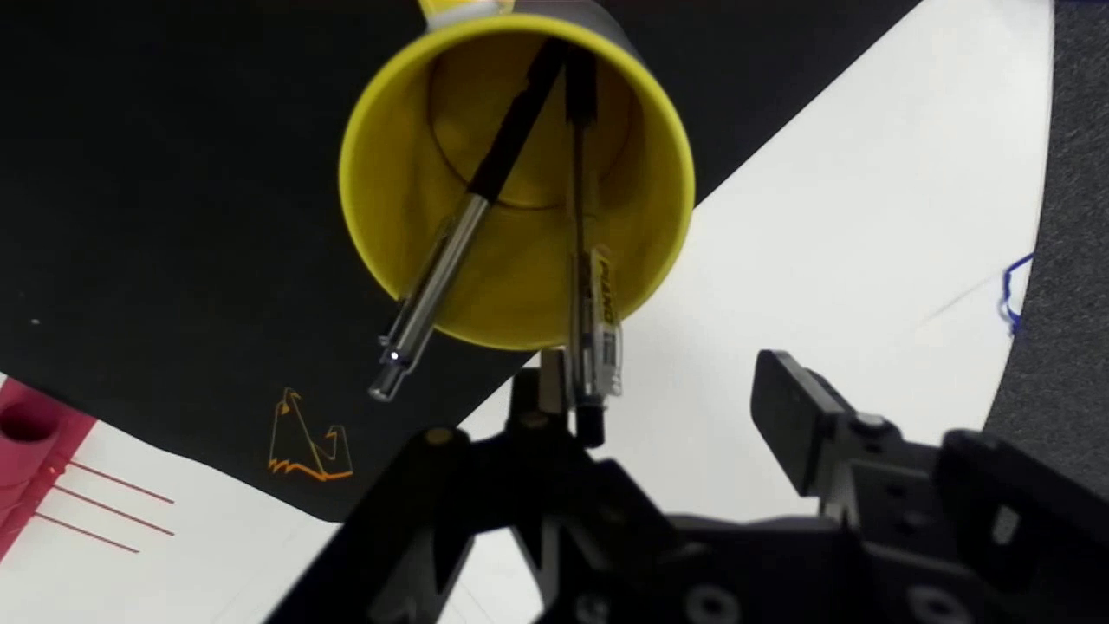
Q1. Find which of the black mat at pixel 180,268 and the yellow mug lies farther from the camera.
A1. black mat

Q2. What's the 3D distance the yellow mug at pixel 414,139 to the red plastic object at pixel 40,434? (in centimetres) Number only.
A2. 27.1

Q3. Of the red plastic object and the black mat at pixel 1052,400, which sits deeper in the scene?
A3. black mat

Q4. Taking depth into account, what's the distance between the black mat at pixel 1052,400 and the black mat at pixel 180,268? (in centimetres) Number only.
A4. 163.5

